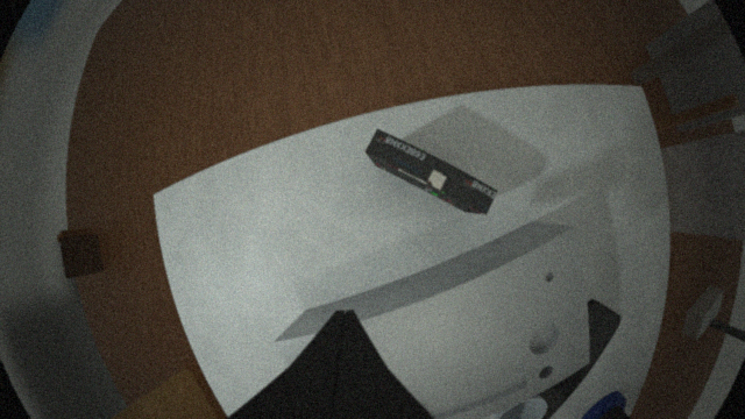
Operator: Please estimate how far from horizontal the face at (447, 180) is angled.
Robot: 0 deg
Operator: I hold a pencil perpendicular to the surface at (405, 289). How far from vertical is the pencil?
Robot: 90 deg
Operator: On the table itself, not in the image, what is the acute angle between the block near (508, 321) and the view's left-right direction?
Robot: 23 deg
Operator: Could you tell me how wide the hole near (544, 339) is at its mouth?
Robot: 25 mm
